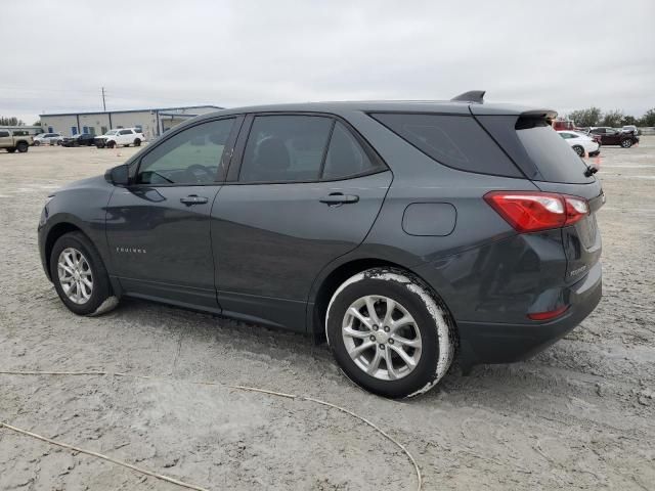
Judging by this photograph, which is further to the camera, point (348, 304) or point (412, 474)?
point (348, 304)

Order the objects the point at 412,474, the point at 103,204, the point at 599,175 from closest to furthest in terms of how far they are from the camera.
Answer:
the point at 412,474 → the point at 103,204 → the point at 599,175

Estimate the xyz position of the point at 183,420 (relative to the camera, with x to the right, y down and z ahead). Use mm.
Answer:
(-763, 932, 2816)

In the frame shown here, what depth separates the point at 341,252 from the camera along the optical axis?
300cm

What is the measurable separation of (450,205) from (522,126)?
2.03 ft

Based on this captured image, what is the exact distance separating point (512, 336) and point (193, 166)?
2.43 metres

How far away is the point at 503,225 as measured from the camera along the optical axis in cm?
260

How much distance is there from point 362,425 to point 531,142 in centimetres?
174

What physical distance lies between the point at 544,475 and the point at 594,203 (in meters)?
1.47

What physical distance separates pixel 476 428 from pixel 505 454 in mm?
252

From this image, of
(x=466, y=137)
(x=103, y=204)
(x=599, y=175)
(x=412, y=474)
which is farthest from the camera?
(x=599, y=175)

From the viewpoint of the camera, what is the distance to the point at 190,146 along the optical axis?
3.85 metres

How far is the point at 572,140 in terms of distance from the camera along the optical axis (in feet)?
87.5

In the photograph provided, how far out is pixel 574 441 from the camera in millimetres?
2611

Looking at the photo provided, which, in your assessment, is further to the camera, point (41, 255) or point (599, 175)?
point (599, 175)

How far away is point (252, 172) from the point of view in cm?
347

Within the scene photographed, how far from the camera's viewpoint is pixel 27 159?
102 ft

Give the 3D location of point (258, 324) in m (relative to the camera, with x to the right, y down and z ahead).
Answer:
(-0.46, 0.52, 3.50)

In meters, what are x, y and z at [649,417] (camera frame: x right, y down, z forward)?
(1.71, 0.92, 2.82)

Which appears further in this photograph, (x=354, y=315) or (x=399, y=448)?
(x=354, y=315)

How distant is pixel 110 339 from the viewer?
12.9ft

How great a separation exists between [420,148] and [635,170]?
19.1 m

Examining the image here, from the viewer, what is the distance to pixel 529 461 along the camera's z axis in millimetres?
2455
